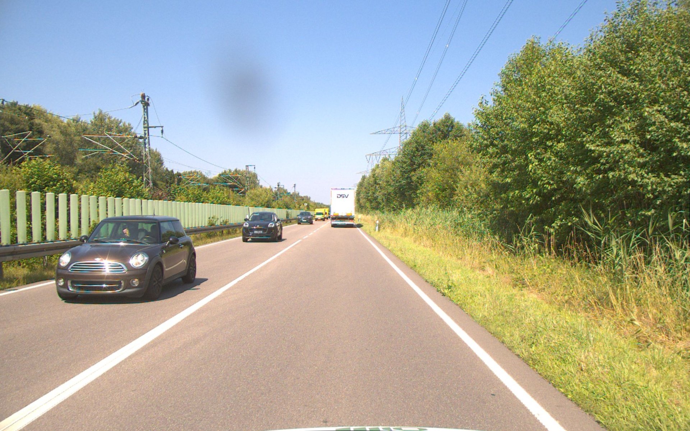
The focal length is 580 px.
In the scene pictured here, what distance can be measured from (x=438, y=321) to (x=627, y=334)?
8.16ft

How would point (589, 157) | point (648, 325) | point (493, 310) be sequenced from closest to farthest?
point (648, 325) < point (493, 310) < point (589, 157)

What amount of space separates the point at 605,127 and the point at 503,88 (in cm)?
972

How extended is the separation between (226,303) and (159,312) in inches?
49.3

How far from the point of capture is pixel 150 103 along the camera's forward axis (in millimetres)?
51246

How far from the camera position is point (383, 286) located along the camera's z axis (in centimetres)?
1228

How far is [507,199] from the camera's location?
2232 cm

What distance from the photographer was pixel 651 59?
35.9 feet

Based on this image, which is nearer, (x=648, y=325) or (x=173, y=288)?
(x=648, y=325)

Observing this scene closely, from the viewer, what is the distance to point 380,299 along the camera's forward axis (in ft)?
34.2

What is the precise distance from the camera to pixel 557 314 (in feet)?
30.1

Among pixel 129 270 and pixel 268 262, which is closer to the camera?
pixel 129 270

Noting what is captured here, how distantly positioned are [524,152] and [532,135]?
69 centimetres

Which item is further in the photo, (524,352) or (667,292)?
(667,292)

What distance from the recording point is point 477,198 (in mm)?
28202

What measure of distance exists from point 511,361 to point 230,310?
4703 millimetres

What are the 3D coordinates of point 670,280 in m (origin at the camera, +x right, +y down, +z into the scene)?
(4.11, 0.84, 7.46)

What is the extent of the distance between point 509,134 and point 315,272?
9.15 metres

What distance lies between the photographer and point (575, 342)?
6.50 m

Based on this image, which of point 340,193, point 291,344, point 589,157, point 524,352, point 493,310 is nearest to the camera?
point 524,352

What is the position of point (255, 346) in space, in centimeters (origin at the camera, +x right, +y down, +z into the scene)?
(-110, 148, 669)

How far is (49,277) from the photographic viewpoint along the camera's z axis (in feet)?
43.9

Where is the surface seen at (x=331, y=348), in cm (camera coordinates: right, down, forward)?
(-22, 148, 663)
